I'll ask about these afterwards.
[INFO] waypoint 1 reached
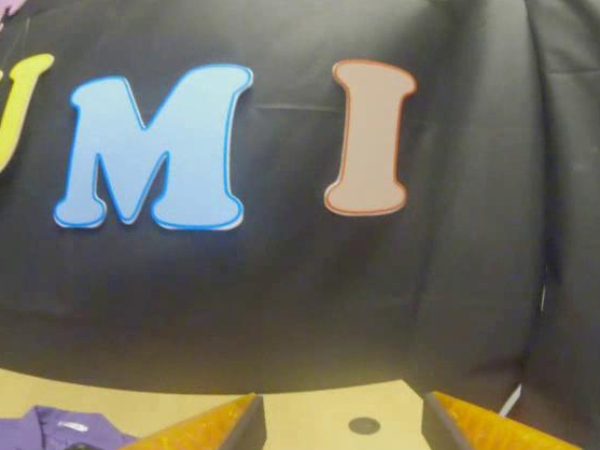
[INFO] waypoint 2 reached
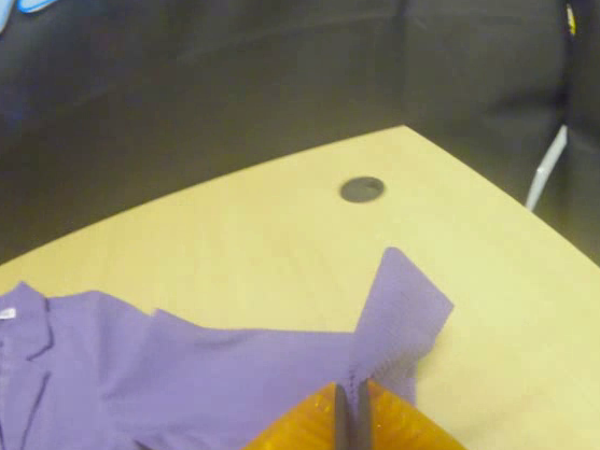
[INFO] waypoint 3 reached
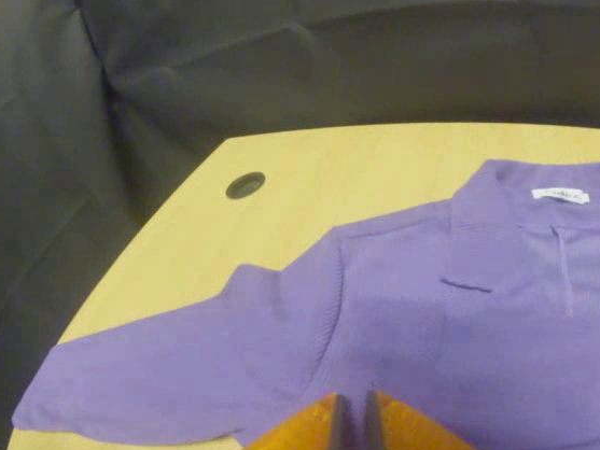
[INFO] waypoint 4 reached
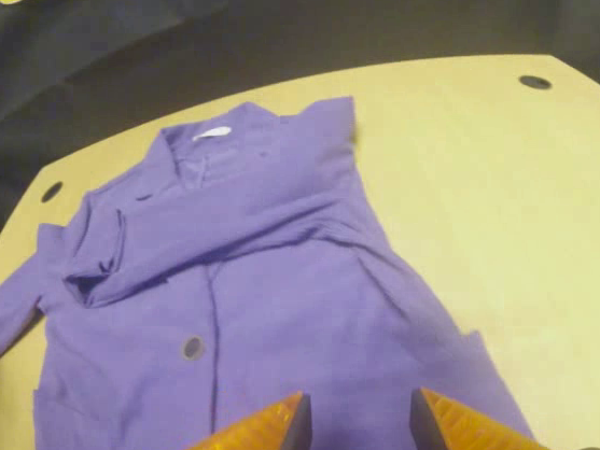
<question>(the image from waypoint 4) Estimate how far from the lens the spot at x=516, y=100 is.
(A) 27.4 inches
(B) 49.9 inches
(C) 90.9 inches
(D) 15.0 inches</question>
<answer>(D) 15.0 inches</answer>
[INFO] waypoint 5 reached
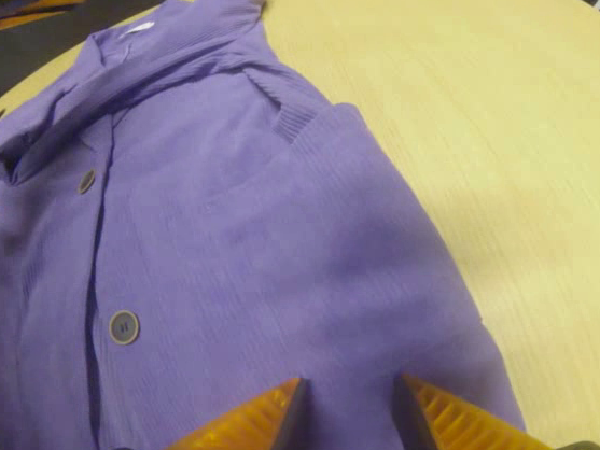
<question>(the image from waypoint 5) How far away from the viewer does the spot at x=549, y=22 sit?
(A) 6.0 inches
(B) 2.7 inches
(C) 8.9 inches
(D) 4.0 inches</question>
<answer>(C) 8.9 inches</answer>
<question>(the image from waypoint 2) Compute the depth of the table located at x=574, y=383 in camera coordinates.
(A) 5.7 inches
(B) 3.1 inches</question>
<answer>(A) 5.7 inches</answer>
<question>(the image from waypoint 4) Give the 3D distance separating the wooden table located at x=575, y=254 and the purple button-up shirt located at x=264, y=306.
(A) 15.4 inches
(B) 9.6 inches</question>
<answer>(B) 9.6 inches</answer>
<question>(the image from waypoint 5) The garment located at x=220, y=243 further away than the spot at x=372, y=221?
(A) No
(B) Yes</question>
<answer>(B) Yes</answer>
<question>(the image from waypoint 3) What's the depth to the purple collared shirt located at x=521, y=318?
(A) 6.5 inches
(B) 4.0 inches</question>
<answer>(A) 6.5 inches</answer>
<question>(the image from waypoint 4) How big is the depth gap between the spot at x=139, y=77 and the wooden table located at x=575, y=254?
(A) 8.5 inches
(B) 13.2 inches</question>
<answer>(B) 13.2 inches</answer>
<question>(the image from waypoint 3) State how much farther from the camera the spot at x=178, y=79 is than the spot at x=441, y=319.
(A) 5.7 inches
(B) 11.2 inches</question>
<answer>(B) 11.2 inches</answer>
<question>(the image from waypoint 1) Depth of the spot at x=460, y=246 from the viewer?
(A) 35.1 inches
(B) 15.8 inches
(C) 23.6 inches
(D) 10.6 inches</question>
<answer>(C) 23.6 inches</answer>
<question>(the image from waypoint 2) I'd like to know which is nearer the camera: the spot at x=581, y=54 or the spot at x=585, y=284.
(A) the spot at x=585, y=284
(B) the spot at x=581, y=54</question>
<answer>(A) the spot at x=585, y=284</answer>
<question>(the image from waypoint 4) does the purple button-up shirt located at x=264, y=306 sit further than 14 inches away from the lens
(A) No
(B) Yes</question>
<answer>(A) No</answer>
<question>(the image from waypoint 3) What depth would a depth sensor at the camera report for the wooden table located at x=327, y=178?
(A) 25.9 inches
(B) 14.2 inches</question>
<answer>(B) 14.2 inches</answer>
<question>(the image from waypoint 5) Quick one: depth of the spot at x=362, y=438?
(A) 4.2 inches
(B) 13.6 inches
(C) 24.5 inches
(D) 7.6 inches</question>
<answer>(A) 4.2 inches</answer>
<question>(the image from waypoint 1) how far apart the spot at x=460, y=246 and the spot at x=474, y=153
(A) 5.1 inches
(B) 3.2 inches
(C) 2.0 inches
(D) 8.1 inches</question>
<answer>(D) 8.1 inches</answer>
